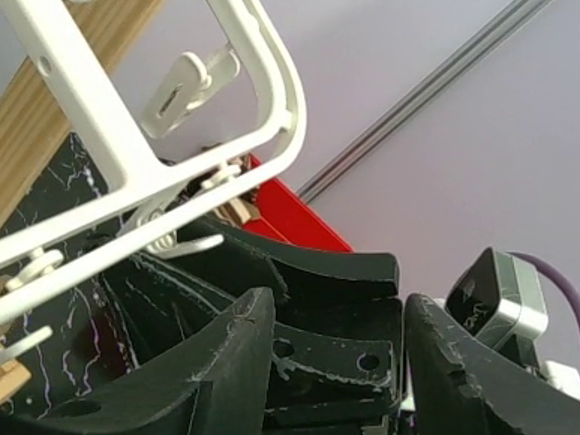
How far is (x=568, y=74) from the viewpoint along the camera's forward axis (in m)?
0.92

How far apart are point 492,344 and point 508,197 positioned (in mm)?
779

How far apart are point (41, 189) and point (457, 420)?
784 mm

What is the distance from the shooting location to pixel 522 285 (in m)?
0.23

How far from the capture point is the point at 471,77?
1033mm

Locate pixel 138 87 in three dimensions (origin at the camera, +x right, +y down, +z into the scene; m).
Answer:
(-0.216, -0.187, 0.873)

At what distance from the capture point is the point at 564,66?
36.42 inches

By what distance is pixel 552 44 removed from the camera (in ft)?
3.10

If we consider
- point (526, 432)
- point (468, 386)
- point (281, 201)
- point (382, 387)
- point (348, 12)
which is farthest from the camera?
point (281, 201)

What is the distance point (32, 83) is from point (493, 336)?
337 millimetres

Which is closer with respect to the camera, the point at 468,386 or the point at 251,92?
the point at 468,386

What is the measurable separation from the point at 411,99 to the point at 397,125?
0.05 metres

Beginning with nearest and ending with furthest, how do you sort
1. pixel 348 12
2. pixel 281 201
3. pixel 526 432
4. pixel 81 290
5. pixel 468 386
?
pixel 526 432, pixel 468 386, pixel 81 290, pixel 348 12, pixel 281 201

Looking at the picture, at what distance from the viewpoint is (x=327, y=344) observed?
22.5 cm

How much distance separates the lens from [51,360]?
65.1cm

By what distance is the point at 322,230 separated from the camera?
3.609ft

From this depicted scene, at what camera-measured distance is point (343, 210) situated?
1175mm

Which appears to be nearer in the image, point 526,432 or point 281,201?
point 526,432

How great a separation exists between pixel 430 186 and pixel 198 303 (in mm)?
873

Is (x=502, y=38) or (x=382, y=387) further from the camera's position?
(x=502, y=38)

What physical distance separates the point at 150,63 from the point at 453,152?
20.80 inches

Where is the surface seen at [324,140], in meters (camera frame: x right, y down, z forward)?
(0.068, -0.147, 1.125)

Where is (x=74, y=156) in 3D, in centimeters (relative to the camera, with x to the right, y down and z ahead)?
(-30.7, -8.6, 87.2)
